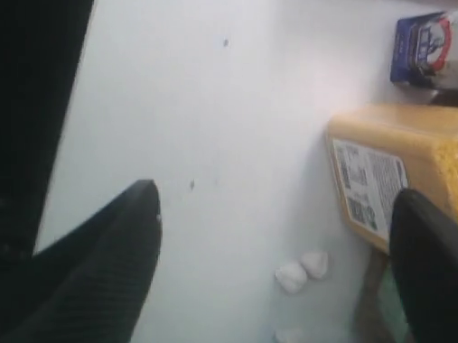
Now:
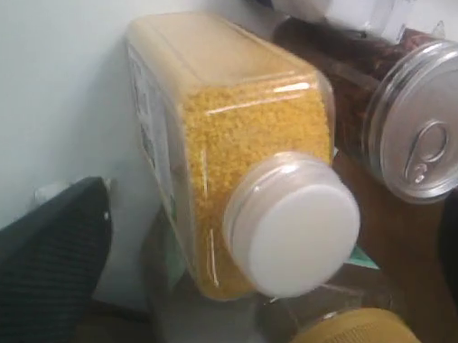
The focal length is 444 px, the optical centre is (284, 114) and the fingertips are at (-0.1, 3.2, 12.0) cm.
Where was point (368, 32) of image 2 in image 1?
out of view
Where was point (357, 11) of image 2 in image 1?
out of view
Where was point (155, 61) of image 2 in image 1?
[385, 138]
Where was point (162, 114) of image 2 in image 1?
[399, 174]
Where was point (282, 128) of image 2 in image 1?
out of view
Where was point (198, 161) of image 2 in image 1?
out of view
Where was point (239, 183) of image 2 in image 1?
out of view
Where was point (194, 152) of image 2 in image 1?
[454, 188]
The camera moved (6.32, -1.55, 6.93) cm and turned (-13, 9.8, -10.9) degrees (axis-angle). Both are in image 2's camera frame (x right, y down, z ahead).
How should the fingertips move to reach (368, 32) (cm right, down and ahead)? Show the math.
In image 1: out of view, so can't triangulate
Estimated depth ≈ 18.5 cm
Right of the camera = (x - centre x) · depth / focal length = (368 - 284) · 18.5 / 444 = 3.5 cm
Down from the camera = (y - centre y) · depth / focal length = (32 - 114) · 18.5 / 444 = -3.4 cm
Offset = (right, down, depth) - fingertips = (3.5, -3.4, 18.5) - (-0.1, 3.2, 12.0) = (3.6, -6.6, 6.5) cm
Between the fingers? no
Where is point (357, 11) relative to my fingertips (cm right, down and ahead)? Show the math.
In image 1: out of view, so can't triangulate
Estimated depth ≈ 17.6 cm
Right of the camera = (x - centre x) · depth / focal length = (357 - 284) · 17.6 / 444 = 2.9 cm
Down from the camera = (y - centre y) · depth / focal length = (11 - 114) · 17.6 / 444 = -4.1 cm
Offset = (right, down, depth) - fingertips = (2.9, -4.1, 17.6) - (-0.1, 3.2, 12.0) = (3.0, -7.3, 5.6) cm
Between the fingers? no
